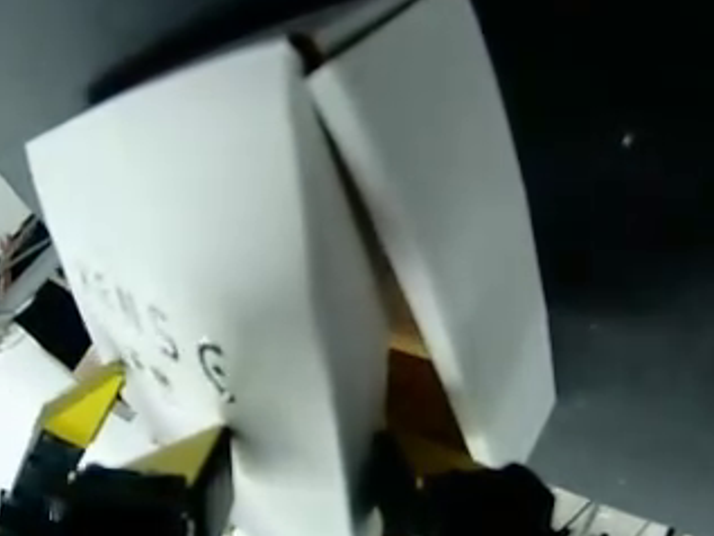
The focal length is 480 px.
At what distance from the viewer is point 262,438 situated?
0.099m

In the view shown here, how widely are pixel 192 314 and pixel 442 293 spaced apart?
5.6 centimetres

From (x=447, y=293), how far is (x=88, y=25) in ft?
0.528

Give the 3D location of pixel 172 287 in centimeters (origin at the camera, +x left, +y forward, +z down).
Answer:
(4.2, 10.3, 0.5)

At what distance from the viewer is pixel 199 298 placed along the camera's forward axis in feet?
0.308

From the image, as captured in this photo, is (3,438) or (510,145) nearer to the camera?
(510,145)

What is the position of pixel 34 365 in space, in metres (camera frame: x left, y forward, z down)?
(2.185, 2.646, 0.705)

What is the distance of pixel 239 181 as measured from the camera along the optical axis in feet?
0.231

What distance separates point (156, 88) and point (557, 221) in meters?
0.089

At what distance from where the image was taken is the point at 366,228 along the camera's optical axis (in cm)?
7.4

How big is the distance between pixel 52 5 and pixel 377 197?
175 millimetres

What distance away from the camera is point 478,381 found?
0.297 ft

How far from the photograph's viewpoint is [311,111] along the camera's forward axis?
0.060 metres

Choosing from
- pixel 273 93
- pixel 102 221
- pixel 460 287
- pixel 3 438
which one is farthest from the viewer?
pixel 3 438

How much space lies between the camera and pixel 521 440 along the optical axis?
0.119m

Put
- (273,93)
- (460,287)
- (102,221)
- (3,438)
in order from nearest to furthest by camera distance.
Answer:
(273,93)
(460,287)
(102,221)
(3,438)

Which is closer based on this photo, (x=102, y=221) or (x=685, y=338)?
(x=685, y=338)

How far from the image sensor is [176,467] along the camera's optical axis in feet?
0.270

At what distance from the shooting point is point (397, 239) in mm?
69

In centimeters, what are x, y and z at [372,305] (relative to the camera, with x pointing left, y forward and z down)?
(-0.3, 8.0, 0.6)

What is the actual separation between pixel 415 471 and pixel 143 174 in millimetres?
82

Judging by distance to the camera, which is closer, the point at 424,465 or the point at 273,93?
the point at 273,93

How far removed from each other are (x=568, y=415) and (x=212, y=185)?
147mm
